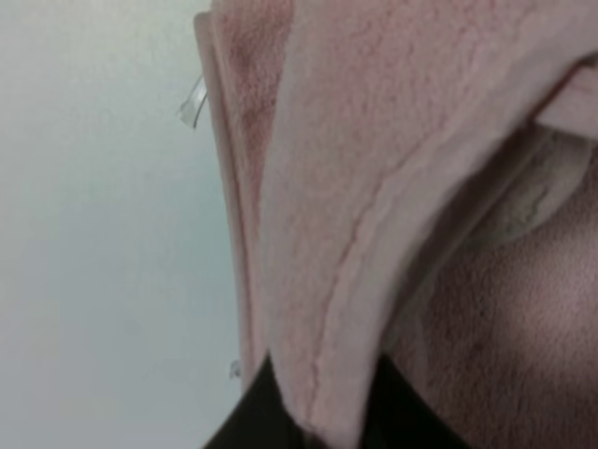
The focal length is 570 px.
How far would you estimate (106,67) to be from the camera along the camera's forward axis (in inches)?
8.46

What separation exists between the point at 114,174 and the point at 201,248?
0.145 feet

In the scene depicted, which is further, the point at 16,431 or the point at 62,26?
the point at 16,431

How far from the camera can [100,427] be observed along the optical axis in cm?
24.7

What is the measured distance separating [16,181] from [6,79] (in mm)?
39

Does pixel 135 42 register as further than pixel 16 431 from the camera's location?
No

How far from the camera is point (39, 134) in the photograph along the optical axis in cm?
22.4

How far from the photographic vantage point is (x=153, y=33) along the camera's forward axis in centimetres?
21.0

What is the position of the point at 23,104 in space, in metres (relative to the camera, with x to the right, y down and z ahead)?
(-0.107, -0.047, 0.222)

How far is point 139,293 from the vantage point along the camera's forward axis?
23.2 centimetres

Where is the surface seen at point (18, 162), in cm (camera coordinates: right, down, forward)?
(-11.2, -2.5, 22.7)

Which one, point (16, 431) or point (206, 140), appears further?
point (16, 431)

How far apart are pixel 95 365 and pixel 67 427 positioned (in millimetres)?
33

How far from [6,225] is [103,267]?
0.141 ft

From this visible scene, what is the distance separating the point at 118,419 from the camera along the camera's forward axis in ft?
0.804

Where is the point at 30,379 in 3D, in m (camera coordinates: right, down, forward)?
(-0.115, 0.065, 0.246)

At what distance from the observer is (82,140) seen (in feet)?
0.727

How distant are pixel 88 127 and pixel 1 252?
0.065 m

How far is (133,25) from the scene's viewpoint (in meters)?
0.211

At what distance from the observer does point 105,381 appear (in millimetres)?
242

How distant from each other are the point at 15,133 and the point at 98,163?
0.035 metres
